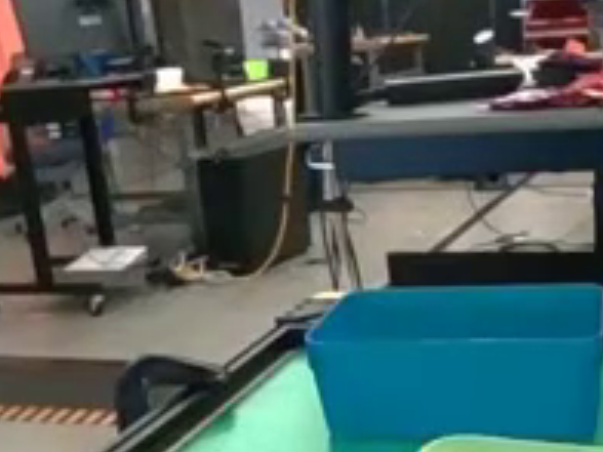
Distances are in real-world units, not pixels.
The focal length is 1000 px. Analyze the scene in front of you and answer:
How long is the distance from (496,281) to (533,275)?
0.067 m

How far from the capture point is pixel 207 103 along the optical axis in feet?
15.988

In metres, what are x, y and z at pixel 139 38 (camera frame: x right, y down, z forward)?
(-0.692, -0.804, 4.548)

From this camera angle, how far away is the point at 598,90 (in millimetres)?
1089

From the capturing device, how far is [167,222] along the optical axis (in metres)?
5.197

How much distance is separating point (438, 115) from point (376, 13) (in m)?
4.164

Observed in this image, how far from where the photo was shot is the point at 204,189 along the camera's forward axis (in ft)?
15.025

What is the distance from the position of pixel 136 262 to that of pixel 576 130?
370.4 centimetres

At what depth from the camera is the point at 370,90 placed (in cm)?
134.1

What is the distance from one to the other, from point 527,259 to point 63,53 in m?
3.240

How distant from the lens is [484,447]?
1.418 ft

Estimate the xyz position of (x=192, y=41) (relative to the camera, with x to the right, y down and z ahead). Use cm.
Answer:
(-53.6, -91.5, 523.9)

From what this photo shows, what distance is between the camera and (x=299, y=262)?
4.611 m

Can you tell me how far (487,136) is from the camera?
1.085 meters

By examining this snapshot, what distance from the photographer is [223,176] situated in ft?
14.901

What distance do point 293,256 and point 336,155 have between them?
3545 millimetres

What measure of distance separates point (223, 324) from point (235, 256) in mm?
805

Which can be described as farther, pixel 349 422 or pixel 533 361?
pixel 349 422

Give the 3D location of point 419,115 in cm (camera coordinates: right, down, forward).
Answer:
(13.8, -12.5, 116.0)
